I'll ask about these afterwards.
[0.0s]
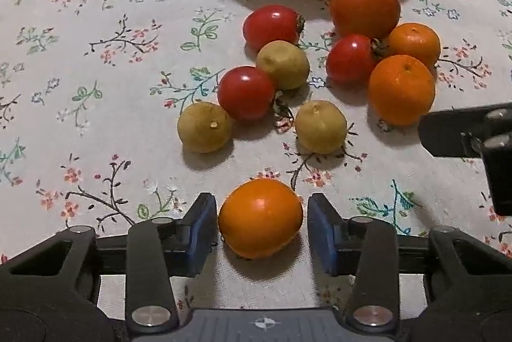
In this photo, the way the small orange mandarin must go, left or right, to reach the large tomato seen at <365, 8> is right.
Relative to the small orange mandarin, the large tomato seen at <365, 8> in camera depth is farther.
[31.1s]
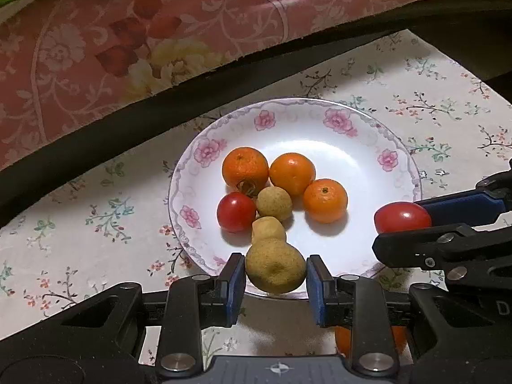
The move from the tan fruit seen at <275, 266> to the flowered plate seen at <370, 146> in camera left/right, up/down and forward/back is 3.0 inches to the right, 2.7 inches up and 4.9 inches forward.
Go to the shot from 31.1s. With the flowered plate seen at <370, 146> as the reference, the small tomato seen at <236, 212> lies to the left in the picture.
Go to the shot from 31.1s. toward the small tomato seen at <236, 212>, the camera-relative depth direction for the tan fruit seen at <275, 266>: farther
